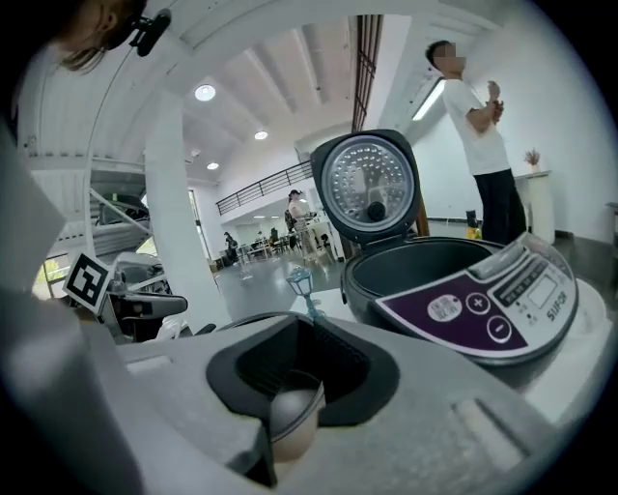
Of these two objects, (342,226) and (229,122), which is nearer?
(342,226)

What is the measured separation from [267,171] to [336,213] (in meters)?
6.414

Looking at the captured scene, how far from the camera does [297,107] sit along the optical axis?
4.656 meters

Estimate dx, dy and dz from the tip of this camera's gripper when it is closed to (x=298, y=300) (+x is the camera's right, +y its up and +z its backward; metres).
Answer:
(-0.022, -0.191, -0.492)

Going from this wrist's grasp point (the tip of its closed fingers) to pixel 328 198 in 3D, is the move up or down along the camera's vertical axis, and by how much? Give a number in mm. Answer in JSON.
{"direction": "up", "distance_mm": 158}

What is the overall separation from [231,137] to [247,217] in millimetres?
3437

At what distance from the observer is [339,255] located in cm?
248.9

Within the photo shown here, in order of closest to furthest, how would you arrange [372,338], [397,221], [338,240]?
[372,338], [397,221], [338,240]

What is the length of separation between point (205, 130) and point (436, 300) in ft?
20.874

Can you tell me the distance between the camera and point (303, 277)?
1.246ft

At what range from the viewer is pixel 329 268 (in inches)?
93.08

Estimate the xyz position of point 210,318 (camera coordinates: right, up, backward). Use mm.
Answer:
(-673, -531, -852)

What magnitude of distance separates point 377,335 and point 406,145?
40.8 cm

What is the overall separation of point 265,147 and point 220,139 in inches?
72.27

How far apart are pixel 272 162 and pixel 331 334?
6.682 m

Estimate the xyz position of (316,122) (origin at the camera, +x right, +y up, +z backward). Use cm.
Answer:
(42.3, 485.9, -488.3)

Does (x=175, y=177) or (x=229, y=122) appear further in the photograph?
(x=229, y=122)

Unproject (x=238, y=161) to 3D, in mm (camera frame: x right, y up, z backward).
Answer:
(-3026, 3630, -5703)

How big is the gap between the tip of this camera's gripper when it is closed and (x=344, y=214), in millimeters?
288

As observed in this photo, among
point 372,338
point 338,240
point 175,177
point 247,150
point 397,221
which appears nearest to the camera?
point 372,338

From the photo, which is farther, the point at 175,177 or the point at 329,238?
the point at 329,238

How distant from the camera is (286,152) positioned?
5.450 metres

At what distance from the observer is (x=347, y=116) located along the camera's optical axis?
4563 millimetres

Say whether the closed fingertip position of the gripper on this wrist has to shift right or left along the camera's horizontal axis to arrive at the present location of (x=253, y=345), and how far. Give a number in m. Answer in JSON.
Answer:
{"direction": "left", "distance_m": 0.019}

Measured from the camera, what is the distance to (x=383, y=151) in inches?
11.66

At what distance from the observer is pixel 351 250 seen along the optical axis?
244.1 centimetres

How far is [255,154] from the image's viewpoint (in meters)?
5.551
